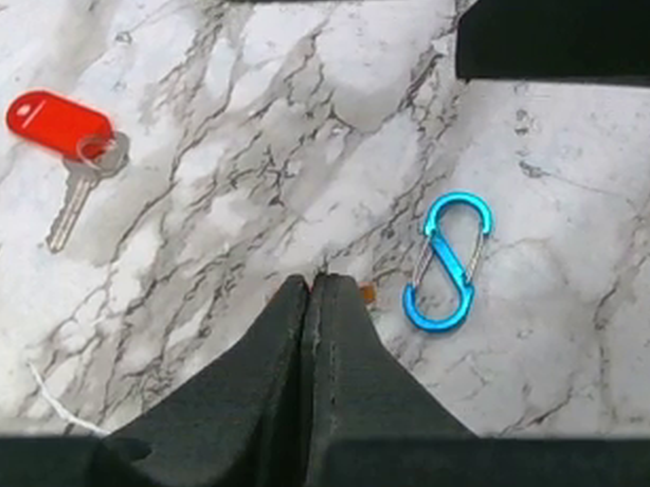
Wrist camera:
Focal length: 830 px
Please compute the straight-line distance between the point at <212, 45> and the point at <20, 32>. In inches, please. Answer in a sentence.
The vector from the point at <212, 45> to the point at <20, 32> has a length of 3.4 inches.
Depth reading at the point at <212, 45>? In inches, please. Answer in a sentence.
The z-distance from the camera to the point at <212, 45> is 13.4 inches.
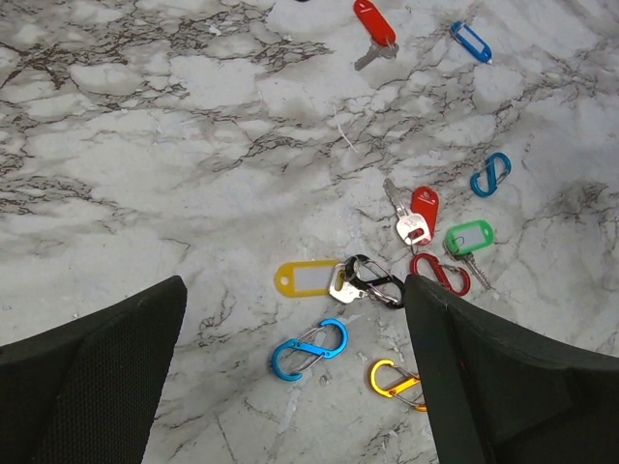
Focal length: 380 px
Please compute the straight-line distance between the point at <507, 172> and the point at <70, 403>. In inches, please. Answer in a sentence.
The vector from the point at <507, 172> to the point at <70, 403> has a length of 13.6 inches.
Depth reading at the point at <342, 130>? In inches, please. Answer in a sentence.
The z-distance from the camera to the point at <342, 130> is 11.2 inches.
